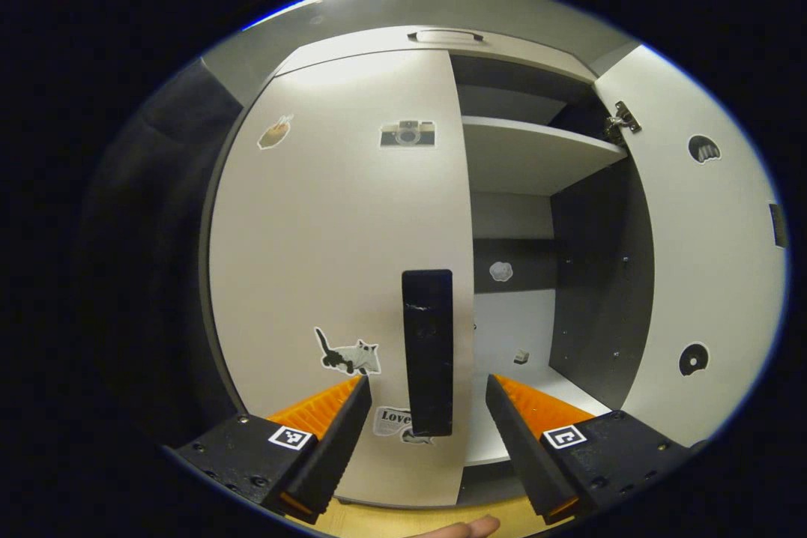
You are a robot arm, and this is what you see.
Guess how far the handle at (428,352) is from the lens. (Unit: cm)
13.1 centimeters.

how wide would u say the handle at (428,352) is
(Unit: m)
0.028 meters.

